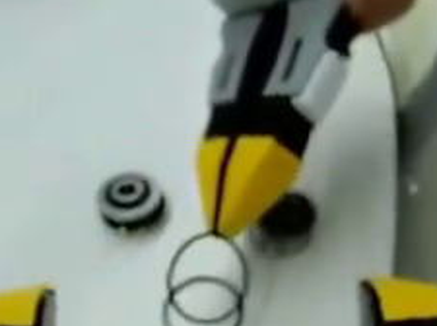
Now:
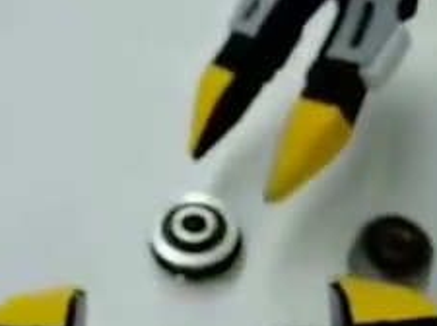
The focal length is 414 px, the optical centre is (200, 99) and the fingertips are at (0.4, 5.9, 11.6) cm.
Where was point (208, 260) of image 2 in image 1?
[139, 214]
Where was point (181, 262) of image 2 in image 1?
[120, 218]
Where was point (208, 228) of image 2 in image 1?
[137, 191]
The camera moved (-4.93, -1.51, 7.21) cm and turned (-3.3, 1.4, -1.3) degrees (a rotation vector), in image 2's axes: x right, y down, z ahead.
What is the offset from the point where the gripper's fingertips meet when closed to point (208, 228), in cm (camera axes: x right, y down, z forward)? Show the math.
Same point in image 1: (137, 191)
Lens distortion: small
Corrected for the turn = (137, 191) rotated by (3.3, -1.4, 1.3) degrees = (126, 165)
Parallax in x = 126 - 208 = -82 px
Pixels from centre = 126 - 200 = -74 px
Depth = (focal length * move right - pixels from centre * move ahead) / parallax = (414 * (-4.93) - (-74) * 7.21) / (-82) = (-2041.02 - (-533.54)) / (-82) = -1507.48 / (-82) = 18.4 cm
Right of the camera ~ 0.4 cm
Down from the camera ~ 5.9 cm
From the fingertips = (right, down, depth) - fingertips = (0.4, 5.9, 18.4) - (0.4, 5.9, 11.6) = (0.0, 0.0, 6.8) cm
Would the fingertips close on that exact spot? no
